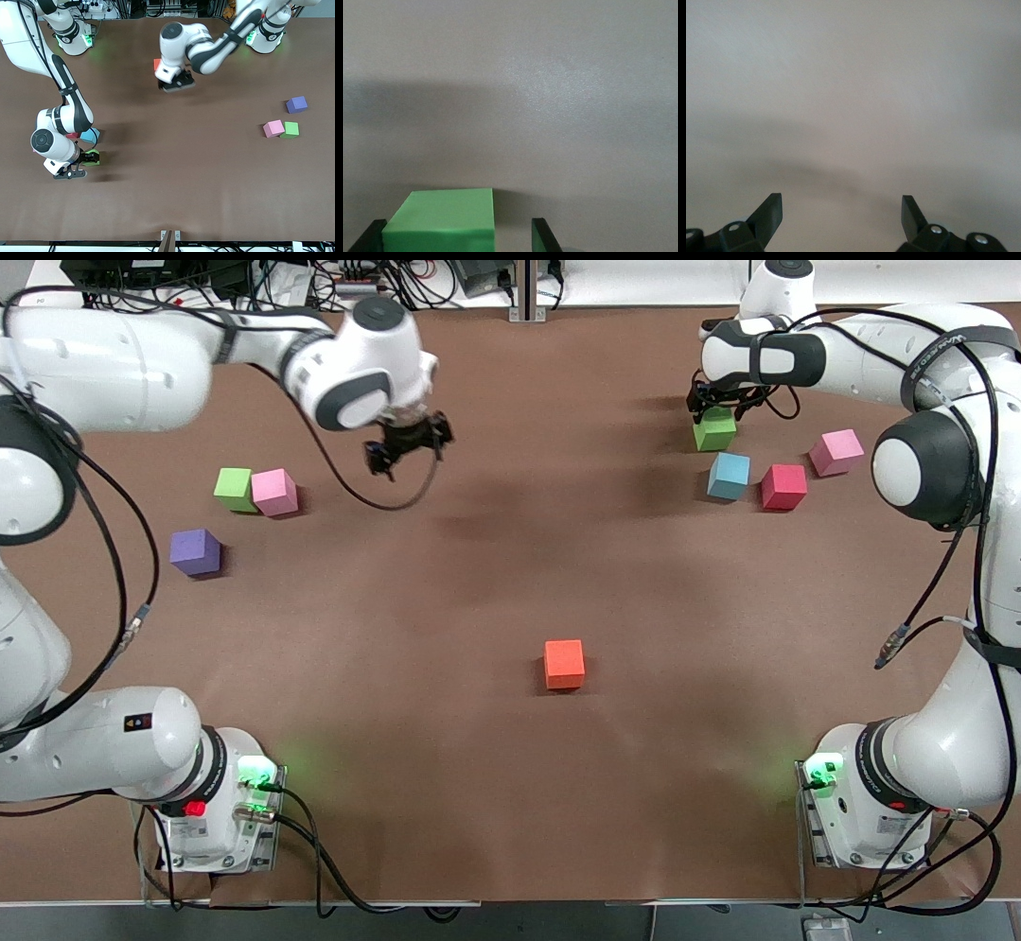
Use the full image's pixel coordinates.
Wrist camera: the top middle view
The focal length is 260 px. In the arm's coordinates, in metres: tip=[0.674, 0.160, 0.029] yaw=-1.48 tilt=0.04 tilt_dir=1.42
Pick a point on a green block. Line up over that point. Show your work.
Green block: pixel (442, 236)
Where the gripper would land: (460, 223)
Gap right in the image: about -0.006 m
Gap up in the image: about 0.009 m (measured in the arm's xy plane; from this camera angle, the point appears below the landing spot)
Image right, in the arm's axes = (cos(yaw), sin(yaw)) = (cos(-1.48), sin(-1.48)) = (0.091, -0.996)
Image up, in the arm's axes = (-sin(yaw), cos(yaw)) = (0.996, 0.091)
Move = gap right * image right + gap up * image up = -0.006 * (0.091, -0.996) + 0.009 * (0.996, 0.091) = (0.008, 0.007) m
Target = tip + move = (0.674, 0.160) + (0.008, 0.007) = (0.682, 0.167) m
Length of the move = sqrt(0.008^2 + 0.007^2) = 0.011 m
Lined up before moving (within 0.02 m)? 0.011 < 0.02, so yes
